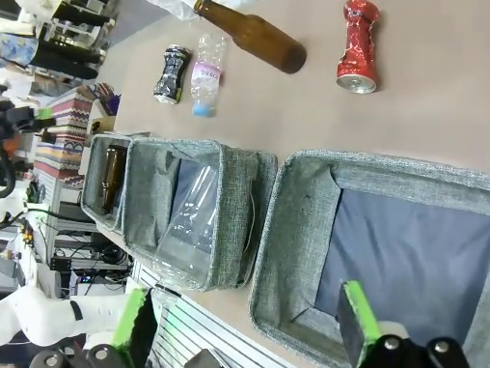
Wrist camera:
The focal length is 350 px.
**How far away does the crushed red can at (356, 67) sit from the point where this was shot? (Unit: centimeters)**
Roughly 39.5 cm from the viewpoint.

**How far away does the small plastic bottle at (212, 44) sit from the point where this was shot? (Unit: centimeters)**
Roughly 68.6 cm from the viewpoint.

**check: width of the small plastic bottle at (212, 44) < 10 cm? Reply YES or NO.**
YES

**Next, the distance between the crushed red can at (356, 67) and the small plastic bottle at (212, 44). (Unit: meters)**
0.387 m

